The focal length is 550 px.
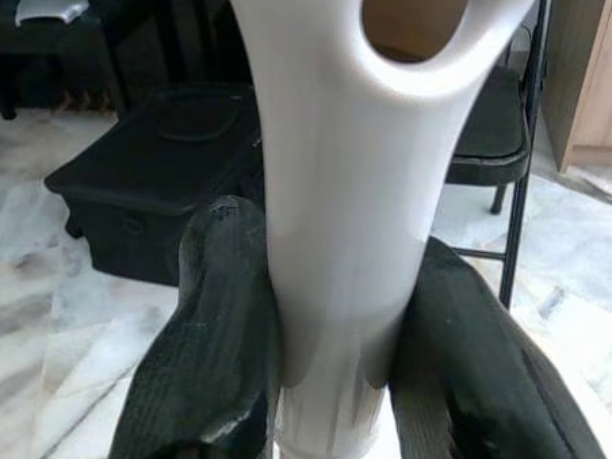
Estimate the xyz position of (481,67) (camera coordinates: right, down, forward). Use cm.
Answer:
(1.9, -1.8, 6.1)

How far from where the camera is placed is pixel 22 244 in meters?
1.260

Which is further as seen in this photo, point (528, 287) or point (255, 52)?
point (528, 287)

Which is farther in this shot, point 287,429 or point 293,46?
point 287,429

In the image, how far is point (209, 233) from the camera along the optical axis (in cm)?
9.1

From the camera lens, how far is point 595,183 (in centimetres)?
129.6

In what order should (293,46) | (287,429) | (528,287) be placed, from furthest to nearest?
(528,287), (287,429), (293,46)

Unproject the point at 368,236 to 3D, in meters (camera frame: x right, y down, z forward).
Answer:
(0.007, 0.001, 0.065)

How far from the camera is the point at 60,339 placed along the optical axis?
104.3cm

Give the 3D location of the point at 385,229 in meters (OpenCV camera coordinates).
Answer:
(0.009, 0.000, 0.065)

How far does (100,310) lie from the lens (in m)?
1.090

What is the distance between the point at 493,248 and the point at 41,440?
913 millimetres

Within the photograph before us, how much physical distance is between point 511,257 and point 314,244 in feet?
2.987

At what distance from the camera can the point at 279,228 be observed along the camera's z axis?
0.069 m

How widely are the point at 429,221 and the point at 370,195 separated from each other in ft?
0.041

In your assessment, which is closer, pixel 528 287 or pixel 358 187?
pixel 358 187

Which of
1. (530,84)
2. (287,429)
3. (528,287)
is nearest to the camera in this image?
(287,429)

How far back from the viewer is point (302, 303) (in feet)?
0.243

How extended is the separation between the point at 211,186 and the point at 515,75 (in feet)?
1.825

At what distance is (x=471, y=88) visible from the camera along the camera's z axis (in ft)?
0.201

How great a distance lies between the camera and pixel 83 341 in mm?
1034

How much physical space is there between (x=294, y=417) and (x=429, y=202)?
50mm

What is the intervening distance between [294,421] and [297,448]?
0.011m
